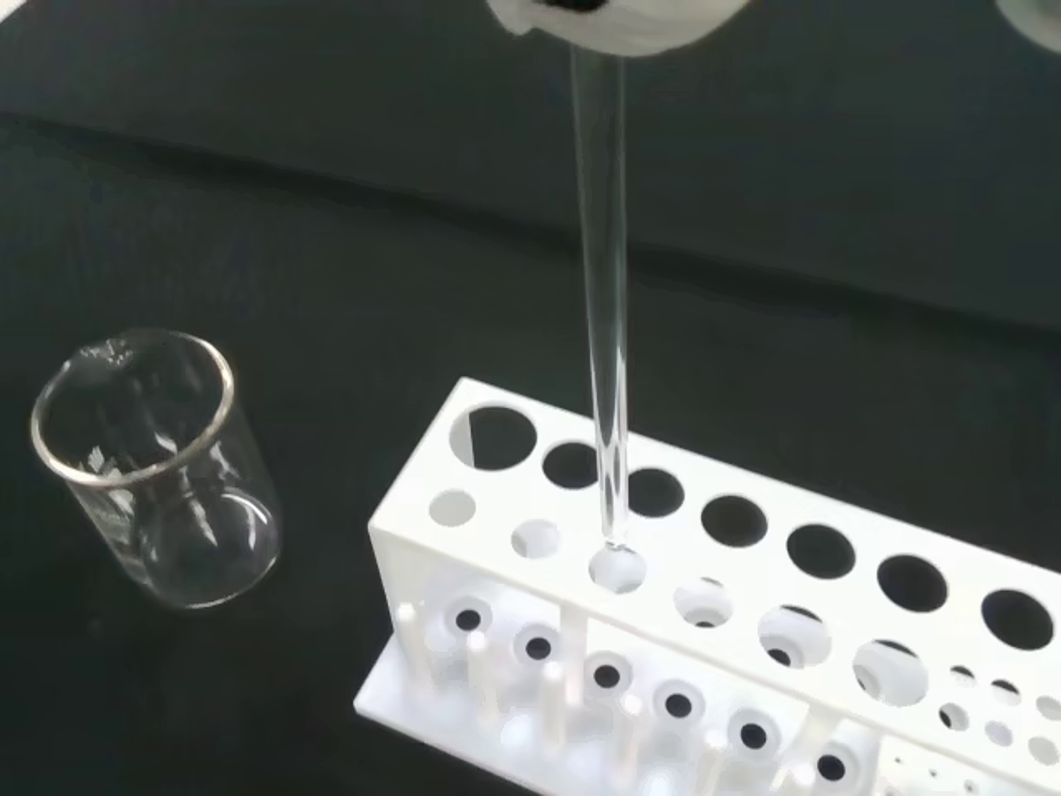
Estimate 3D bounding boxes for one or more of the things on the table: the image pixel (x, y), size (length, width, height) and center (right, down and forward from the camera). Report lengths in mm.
glass beaker: [148, 430]; [71, 66, 99]; [-142, 32, 401] mm

